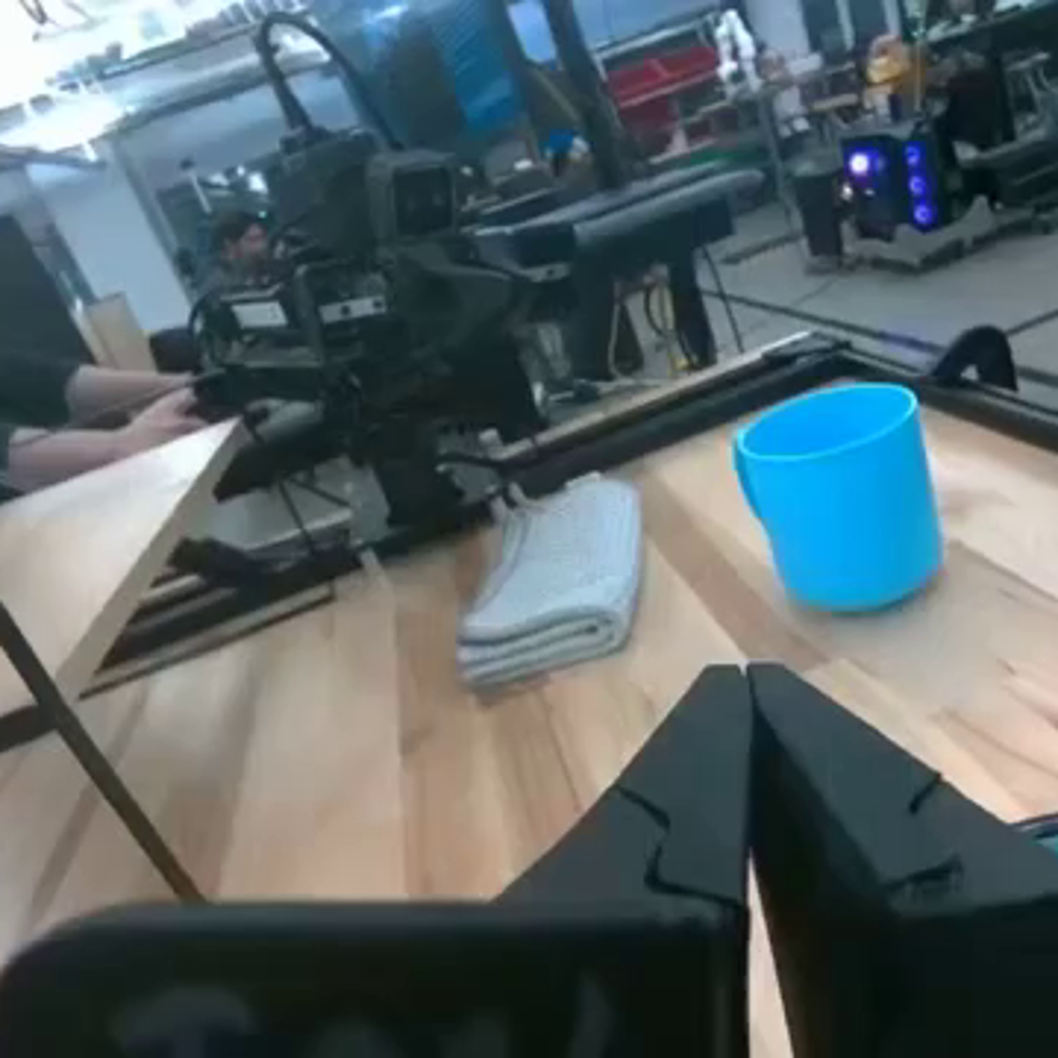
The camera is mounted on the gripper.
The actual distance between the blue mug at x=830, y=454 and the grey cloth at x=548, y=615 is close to 18 centimetres.
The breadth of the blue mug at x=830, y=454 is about 8 centimetres.
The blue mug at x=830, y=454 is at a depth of 42 centimetres.
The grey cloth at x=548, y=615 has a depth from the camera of 51 centimetres.
